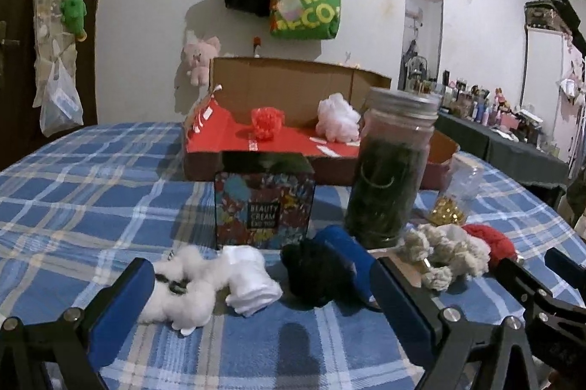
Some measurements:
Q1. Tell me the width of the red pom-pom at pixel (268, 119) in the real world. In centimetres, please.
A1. 5.1 centimetres

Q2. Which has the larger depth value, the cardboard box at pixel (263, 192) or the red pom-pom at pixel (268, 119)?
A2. the red pom-pom

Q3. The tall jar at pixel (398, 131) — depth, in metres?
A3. 0.159 metres

